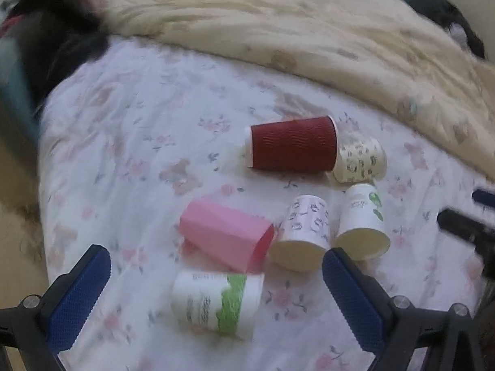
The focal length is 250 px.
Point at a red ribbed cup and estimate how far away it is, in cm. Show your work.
Pixel: (298, 146)
Edges: (289, 120), (293, 171)
Span in the image = √((293 - 289)² + (171 - 120)²) = 51 px
Actual span ≈ 7.1 cm
Distance = focal length × actual span / span in the image = 250 × 7.1 / 51 = 34.8 cm
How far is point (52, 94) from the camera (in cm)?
47.3
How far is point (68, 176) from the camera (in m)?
0.348
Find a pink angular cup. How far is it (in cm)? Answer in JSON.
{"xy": [235, 237], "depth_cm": 24.2}
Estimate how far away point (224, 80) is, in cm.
50.8
